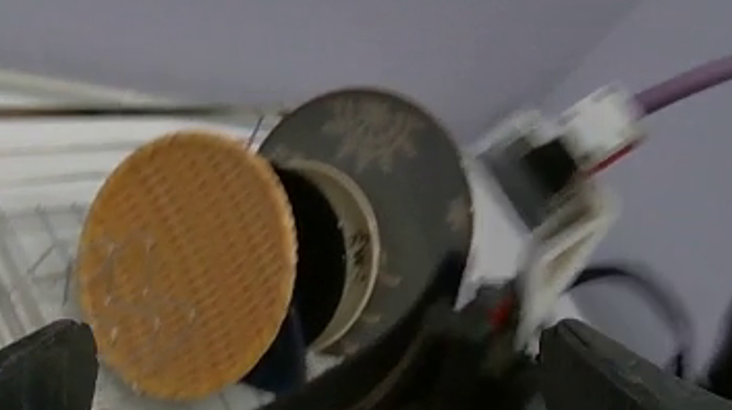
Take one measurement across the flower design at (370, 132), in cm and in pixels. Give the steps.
Physical span ~ 5.6 cm
Endpoints: (363, 169), (377, 98)
Span in pixels = sqrt((377 - 363)**2 + (169 - 98)**2) = 72 px
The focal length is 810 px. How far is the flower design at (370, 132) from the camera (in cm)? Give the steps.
Depth = focal length * physical span / span in pixels = 810 * 5.6 / 72 = 63.0 cm
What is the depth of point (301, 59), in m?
0.86
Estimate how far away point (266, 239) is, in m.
0.52
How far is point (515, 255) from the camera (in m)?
0.98
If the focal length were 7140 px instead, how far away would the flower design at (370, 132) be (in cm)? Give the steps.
Depth = focal length * physical span / span in pixels = 7140 * 5.6 / 72 = 555.3 cm
